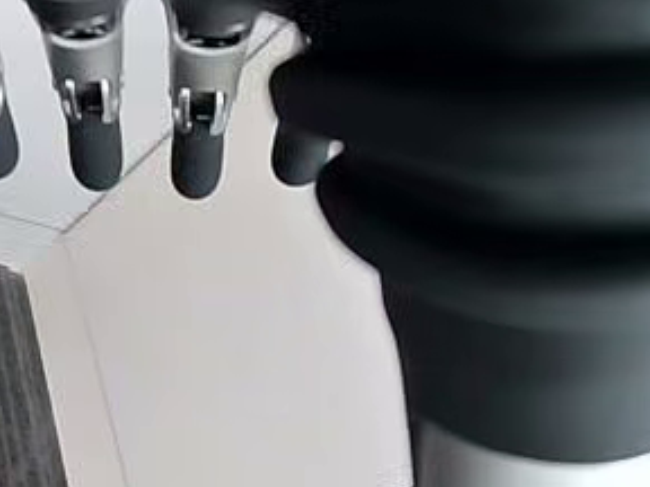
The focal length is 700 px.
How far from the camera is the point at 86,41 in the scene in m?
0.144

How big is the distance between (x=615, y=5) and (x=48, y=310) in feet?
2.786

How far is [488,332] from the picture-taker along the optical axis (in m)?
0.064

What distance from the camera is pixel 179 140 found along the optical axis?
169mm

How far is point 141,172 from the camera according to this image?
76.8cm

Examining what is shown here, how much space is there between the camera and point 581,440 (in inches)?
2.60

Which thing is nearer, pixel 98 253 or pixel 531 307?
pixel 531 307

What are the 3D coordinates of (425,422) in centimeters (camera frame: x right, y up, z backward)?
(1.0, -1.9, -7.3)

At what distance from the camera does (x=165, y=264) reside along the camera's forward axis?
714mm

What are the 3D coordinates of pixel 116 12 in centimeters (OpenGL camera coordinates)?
(-4.3, 4.6, -14.3)

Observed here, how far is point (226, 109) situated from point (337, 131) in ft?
0.343

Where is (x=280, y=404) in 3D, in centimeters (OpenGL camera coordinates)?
(-3.9, -14.0, -59.2)

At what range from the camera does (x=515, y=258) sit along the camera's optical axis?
6.1 cm

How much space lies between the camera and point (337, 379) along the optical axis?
22.33 inches

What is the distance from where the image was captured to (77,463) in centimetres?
73.2

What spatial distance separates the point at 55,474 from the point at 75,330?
0.554 ft

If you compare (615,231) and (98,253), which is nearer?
(615,231)

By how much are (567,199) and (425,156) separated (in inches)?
0.44

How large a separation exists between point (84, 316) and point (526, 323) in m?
0.776

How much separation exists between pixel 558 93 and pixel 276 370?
0.565 meters
